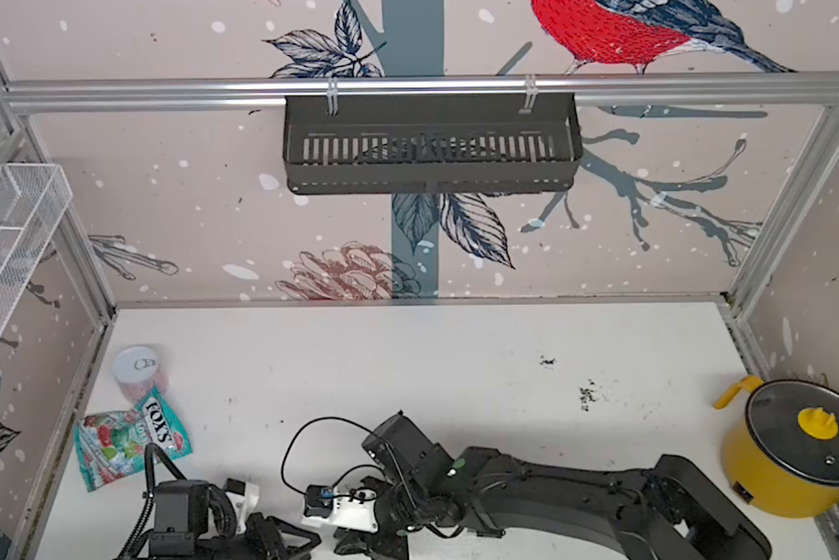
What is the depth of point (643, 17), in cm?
90.2
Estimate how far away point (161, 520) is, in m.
0.740
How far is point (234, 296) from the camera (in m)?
1.260
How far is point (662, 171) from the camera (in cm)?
108.2
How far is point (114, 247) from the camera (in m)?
1.177
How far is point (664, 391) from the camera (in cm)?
110.7
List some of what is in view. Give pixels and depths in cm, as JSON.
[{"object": "pink can", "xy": [138, 371], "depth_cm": 107.5}, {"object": "black wire basket", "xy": [405, 142], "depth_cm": 108.1}, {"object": "yellow pot with black lid", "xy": [796, 448], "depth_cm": 92.5}]
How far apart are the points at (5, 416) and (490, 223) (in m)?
0.831
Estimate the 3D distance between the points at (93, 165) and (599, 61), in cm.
78.9
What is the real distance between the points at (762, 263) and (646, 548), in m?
0.902
